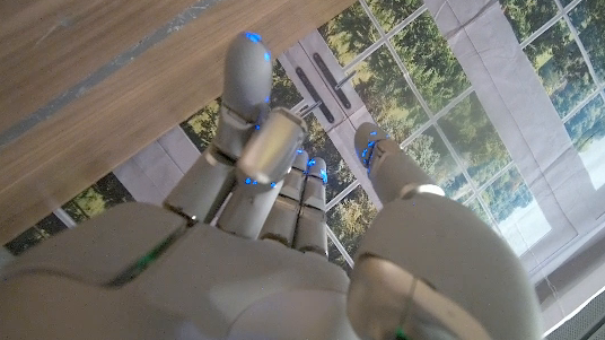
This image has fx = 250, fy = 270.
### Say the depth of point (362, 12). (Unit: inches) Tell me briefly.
Looks like 21.5 in.

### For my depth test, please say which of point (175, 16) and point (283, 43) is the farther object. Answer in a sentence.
Point (283, 43) is further away.

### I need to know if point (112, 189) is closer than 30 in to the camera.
yes

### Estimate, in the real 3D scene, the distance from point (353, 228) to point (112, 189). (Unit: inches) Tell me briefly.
Somewhere around 20.3 in.

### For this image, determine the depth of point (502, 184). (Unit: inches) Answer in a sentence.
It's about 22.9 in away.

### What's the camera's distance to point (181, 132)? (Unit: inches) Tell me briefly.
Around 21.4 in.

